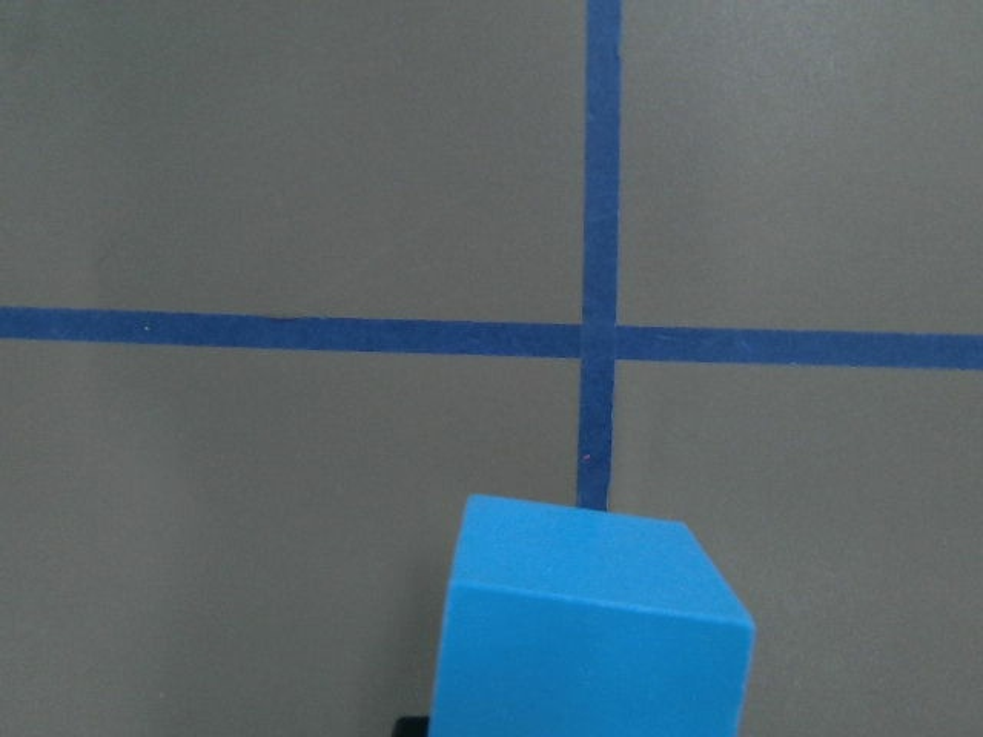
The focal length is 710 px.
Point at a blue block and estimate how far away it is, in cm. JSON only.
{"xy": [595, 622], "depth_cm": 11.7}
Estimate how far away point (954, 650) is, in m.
0.202
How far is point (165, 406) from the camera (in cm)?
21.7
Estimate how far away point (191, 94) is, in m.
0.213
